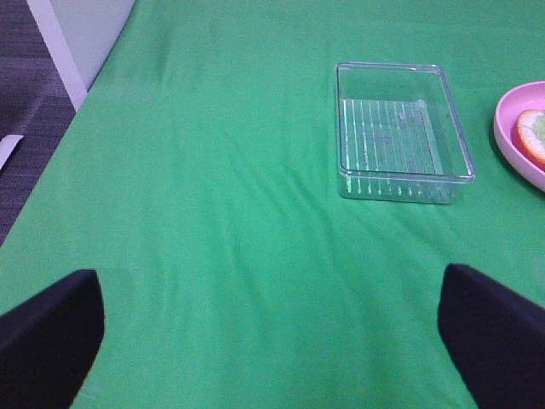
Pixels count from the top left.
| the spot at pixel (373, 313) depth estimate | 14.8 in |
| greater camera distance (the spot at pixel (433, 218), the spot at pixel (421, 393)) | the spot at pixel (433, 218) |
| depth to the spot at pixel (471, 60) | 24.7 in |
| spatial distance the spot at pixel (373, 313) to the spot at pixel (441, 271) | 3.3 in |
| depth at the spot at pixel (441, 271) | 15.9 in |
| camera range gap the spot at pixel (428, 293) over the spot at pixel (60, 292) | 11.3 in |
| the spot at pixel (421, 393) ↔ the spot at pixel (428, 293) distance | 3.5 in |
